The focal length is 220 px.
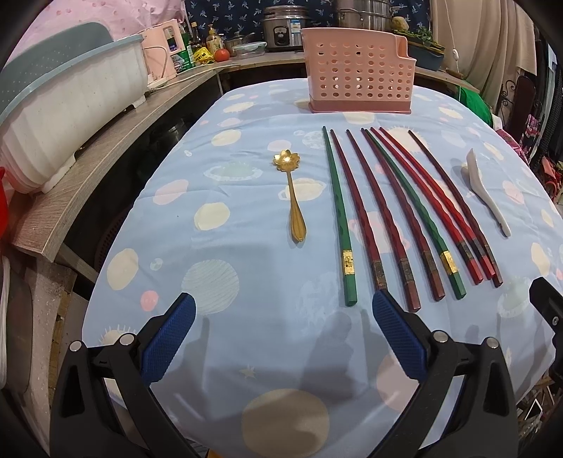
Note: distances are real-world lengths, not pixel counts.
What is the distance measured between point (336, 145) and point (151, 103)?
1.276 feet

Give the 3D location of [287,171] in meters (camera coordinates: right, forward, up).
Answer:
(0.006, 0.222, 0.060)

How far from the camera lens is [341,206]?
180 mm

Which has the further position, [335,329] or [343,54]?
[343,54]

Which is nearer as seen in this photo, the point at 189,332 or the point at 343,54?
the point at 189,332

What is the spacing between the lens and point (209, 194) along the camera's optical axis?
0.216 m

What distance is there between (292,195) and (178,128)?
545mm

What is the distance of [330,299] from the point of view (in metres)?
0.136

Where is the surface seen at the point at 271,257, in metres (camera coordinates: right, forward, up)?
(-0.008, 0.162, -0.021)

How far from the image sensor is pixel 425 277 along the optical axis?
0.131 meters

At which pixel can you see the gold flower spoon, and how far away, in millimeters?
(292,198), 197 millimeters

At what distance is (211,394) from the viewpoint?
0.103 metres

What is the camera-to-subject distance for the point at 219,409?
0.095m

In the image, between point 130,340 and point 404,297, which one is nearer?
point 130,340

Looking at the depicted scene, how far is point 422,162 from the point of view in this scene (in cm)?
21.2

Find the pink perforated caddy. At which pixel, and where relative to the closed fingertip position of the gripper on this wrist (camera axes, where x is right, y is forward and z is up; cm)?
(357, 74), offset (11.4, 12.1, 26.6)

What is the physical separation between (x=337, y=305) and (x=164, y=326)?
10.4 cm

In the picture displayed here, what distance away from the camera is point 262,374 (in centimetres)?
11.0

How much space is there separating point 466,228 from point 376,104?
24.9 centimetres
